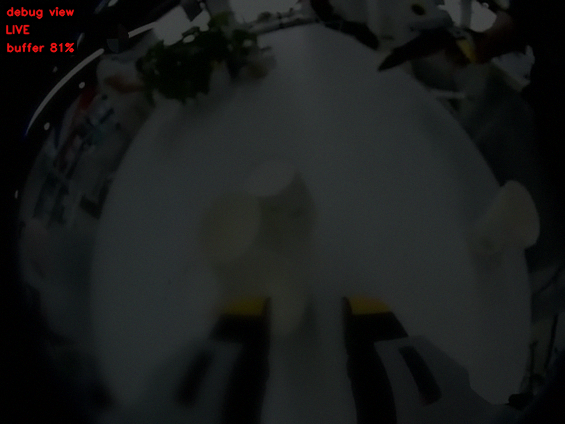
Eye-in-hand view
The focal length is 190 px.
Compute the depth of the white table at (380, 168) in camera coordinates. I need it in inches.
10 inches.
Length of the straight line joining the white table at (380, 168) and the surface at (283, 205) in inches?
6 inches.
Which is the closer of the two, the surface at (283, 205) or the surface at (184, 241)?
The surface at (283, 205).
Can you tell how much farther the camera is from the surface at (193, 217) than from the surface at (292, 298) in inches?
6 inches.
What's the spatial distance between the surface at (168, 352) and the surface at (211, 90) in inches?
26 inches.
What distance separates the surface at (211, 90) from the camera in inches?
17 inches.
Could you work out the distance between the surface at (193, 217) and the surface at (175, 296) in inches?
5 inches.
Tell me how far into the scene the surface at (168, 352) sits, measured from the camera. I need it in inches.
8 inches.
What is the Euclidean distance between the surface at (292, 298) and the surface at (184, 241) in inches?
9 inches.
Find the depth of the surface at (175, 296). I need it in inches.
9 inches.
